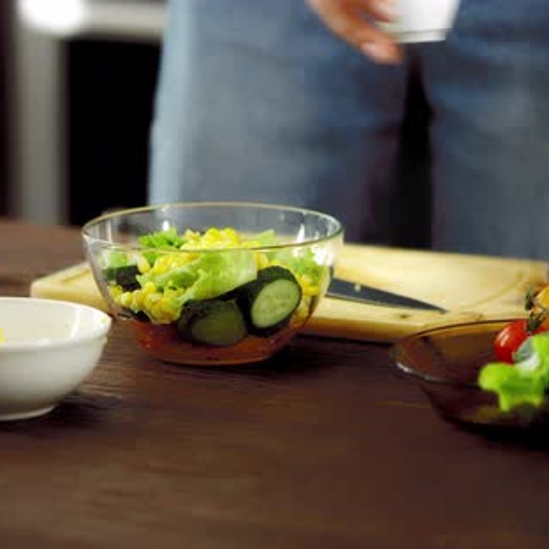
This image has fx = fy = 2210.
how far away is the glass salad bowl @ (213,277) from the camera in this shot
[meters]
1.51
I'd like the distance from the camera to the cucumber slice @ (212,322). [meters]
1.53
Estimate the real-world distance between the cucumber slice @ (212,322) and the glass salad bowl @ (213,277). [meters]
0.04
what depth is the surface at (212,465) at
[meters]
1.36
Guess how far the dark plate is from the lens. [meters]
1.40
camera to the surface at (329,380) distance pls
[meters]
1.54
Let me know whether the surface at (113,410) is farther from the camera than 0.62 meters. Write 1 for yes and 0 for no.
1
